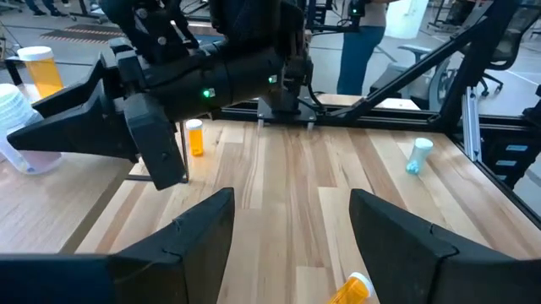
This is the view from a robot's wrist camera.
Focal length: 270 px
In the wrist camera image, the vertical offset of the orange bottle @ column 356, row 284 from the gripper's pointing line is 171 millimeters down.
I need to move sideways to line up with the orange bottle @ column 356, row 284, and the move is 78 millimeters to the right.
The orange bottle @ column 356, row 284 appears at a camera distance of 286 millimeters.
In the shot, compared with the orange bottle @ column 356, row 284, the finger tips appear higher.
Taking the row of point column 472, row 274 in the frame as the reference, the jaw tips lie above it.
